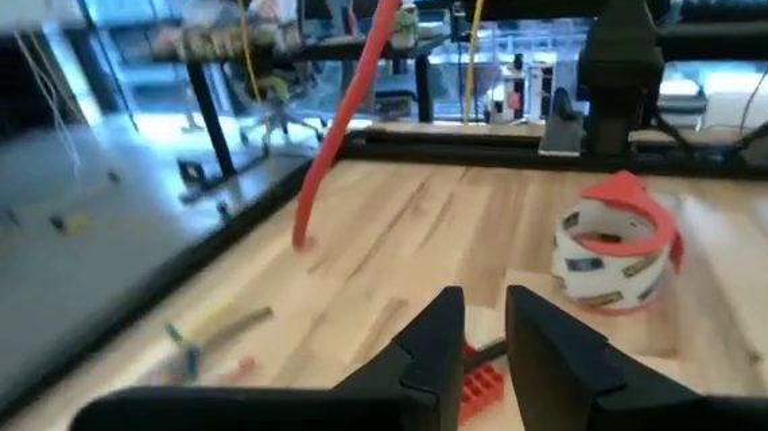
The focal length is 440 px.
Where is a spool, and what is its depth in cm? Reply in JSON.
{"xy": [627, 271], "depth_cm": 29.9}
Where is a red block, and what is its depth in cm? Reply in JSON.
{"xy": [483, 381], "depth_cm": 25.7}
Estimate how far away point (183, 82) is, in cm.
370.7
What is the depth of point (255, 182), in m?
2.695
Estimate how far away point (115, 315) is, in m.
0.331
